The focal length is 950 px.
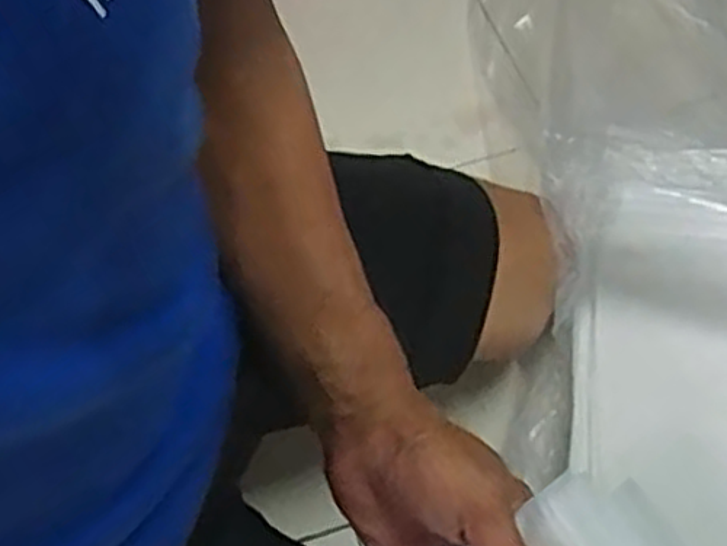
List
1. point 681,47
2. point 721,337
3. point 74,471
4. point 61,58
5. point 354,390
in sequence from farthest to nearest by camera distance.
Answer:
1. point 681,47
2. point 721,337
3. point 354,390
4. point 74,471
5. point 61,58

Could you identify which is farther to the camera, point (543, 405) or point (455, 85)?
point (455, 85)

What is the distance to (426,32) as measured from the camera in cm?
100.8

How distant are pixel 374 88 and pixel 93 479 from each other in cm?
68.7

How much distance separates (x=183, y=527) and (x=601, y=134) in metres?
0.513

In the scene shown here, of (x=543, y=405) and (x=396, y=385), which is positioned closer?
(x=396, y=385)

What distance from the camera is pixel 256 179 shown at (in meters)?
0.445

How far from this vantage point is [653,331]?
0.733 meters

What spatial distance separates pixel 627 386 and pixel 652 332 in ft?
0.151

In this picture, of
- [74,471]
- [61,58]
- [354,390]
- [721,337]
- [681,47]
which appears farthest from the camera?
[681,47]

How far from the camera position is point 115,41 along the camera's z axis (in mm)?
238

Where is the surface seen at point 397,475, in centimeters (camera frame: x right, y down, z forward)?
(1.6, 9.0, 43.0)

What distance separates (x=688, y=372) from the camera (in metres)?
0.723

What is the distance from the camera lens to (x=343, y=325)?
1.459ft

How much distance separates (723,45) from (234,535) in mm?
687

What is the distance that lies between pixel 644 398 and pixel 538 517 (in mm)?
329

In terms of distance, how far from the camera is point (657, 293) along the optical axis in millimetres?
732

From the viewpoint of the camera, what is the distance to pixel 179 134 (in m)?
0.294

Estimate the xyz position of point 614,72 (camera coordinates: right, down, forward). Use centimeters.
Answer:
(26.2, -21.0, 97.3)

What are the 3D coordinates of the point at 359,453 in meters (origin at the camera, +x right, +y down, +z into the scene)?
(-0.001, 0.082, 0.438)

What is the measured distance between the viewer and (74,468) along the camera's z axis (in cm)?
31.7

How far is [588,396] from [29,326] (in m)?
0.548

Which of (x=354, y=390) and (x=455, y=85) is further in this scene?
(x=455, y=85)
